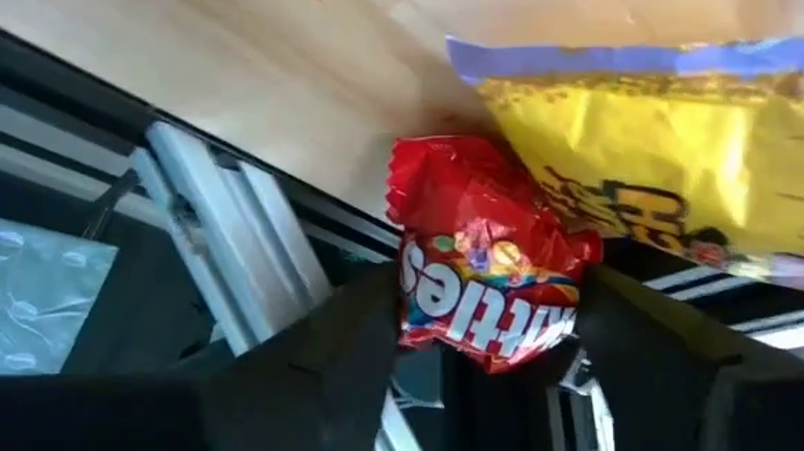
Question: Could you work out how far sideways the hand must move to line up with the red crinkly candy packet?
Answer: left 0.2 centimetres

